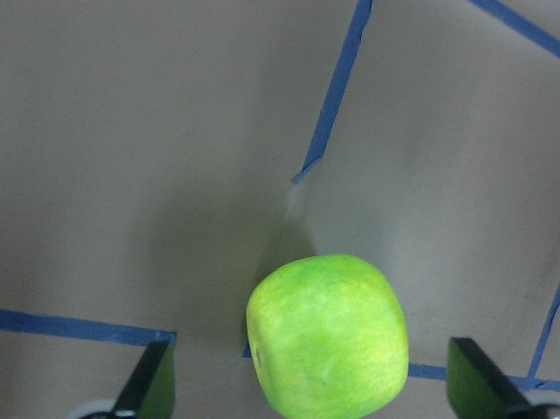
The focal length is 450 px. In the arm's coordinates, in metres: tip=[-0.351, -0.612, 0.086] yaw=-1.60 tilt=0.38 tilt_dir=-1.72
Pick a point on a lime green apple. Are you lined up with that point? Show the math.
Lime green apple: at (326, 321)
Spot straight below the gripper: (232, 269)
Error right in the picture ≈ 0.024 m
Error up in the picture ≈ -0.007 m
Picture right, in the arm's axes = (cos(yaw), sin(yaw)) = (cos(-1.60), sin(-1.60)) = (-0.029, -1.000)
Picture up, in the arm's axes = (-sin(yaw), cos(yaw)) = (1.000, -0.029)
Move = error right * picture right + error up * picture up = 0.024 * (-0.029, -1.000) + (-0.007) * (1.000, -0.029) = (-0.008, -0.024) m
Goal = tip + move = (-0.351, -0.612) + (-0.008, -0.024) = (-0.359, -0.636) m
Distance to move = sqrt((-0.008)^2 + (-0.024)^2) = 0.025 m
Lined up (within 0.02 m)? 0.025 >= 0.02, so no
